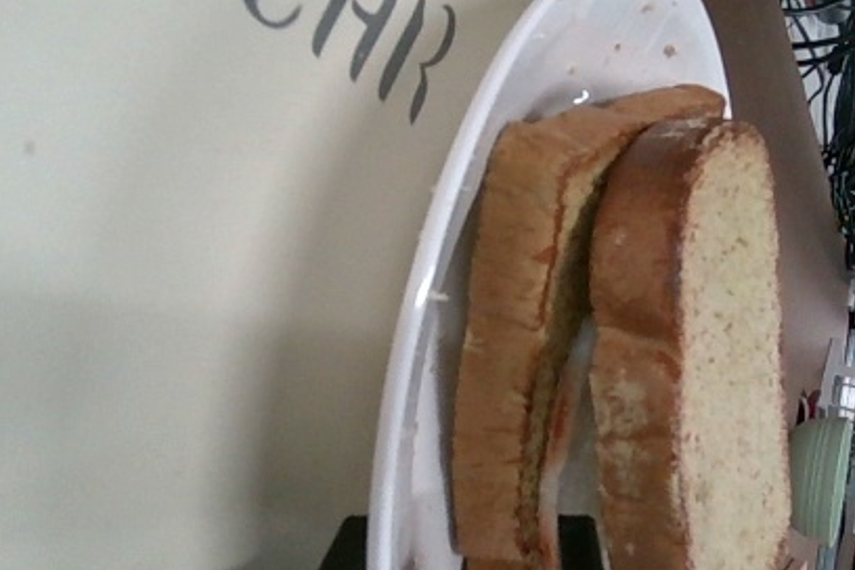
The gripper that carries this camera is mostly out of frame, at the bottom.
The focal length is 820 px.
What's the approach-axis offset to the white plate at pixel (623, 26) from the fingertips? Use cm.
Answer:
5.5
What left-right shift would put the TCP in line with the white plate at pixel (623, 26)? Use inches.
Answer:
right 1.4
